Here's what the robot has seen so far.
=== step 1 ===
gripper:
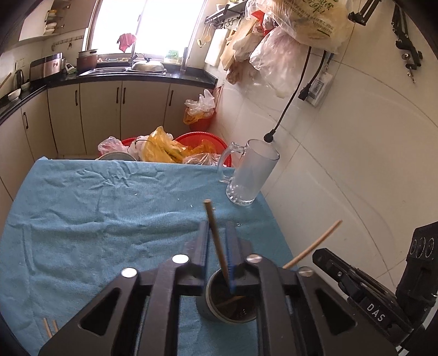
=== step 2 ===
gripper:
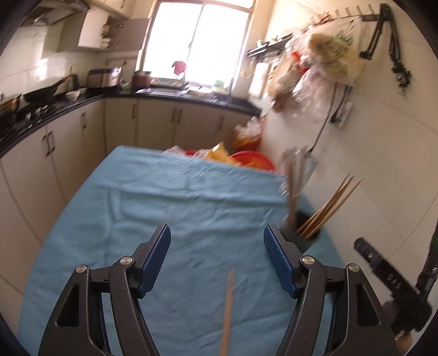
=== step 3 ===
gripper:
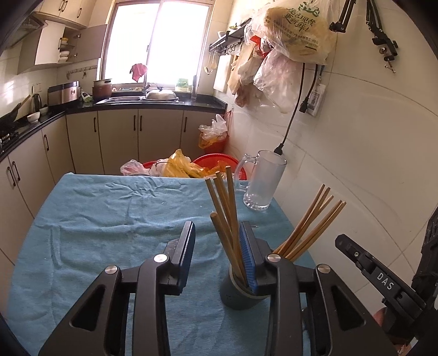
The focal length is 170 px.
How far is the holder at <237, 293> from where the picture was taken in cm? The holder at <237, 293> sits about 18.8 cm away.
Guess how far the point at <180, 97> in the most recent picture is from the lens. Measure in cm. 155.3 cm from the camera.
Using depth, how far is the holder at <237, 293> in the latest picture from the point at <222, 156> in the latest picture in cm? That's roughly 78.0 cm.
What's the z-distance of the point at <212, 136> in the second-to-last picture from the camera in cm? Roughly 147.0 cm from the viewpoint.
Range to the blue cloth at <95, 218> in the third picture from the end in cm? Around 26.3 cm.
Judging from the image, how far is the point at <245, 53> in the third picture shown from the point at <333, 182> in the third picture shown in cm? Just about 86.3 cm.
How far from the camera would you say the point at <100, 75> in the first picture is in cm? Estimated at 81.8 cm.
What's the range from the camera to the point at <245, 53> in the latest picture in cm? Somewhere near 76.7 cm.
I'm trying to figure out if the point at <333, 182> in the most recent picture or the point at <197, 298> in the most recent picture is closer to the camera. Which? The point at <197, 298> in the most recent picture, it seems.
